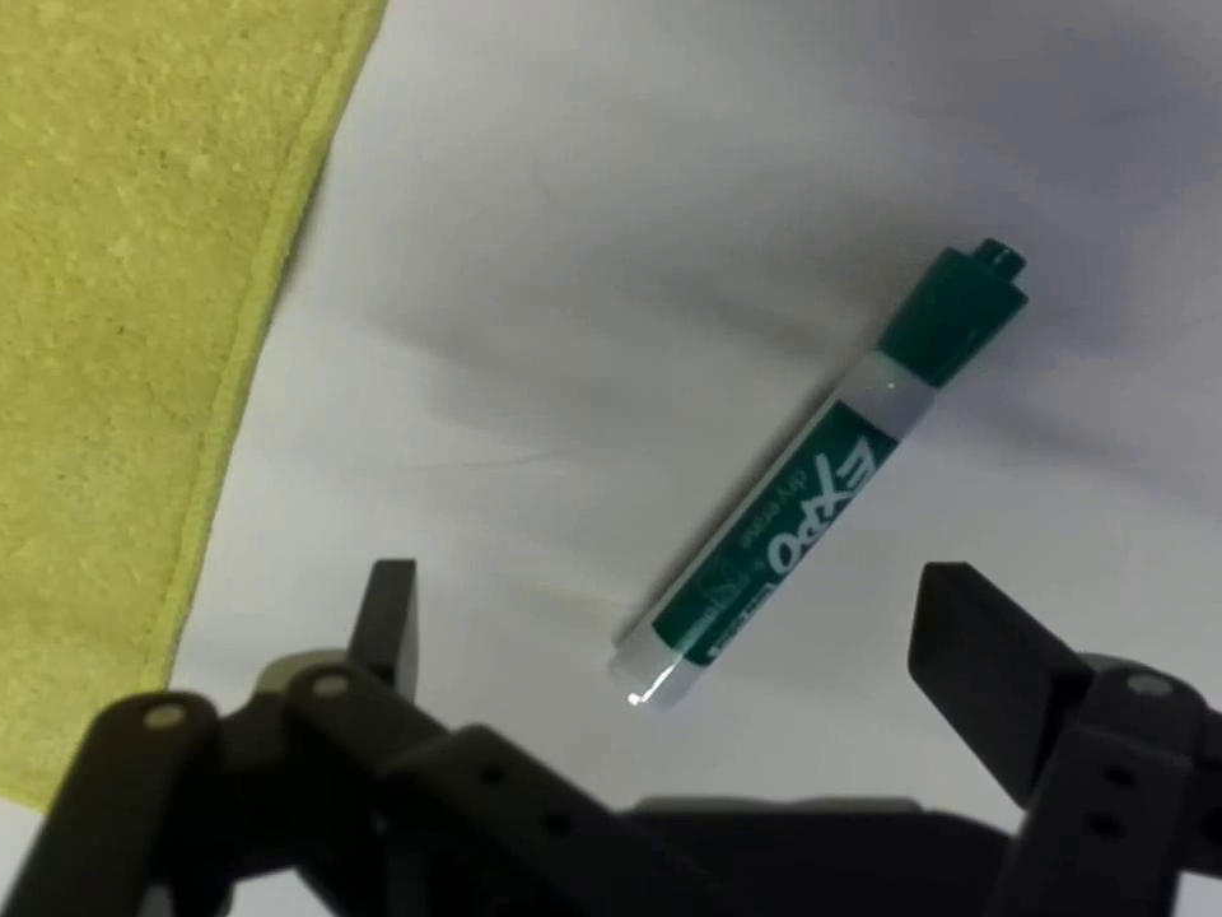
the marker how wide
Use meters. Maybe 0.018 meters.
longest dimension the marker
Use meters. Around 0.126 meters long.
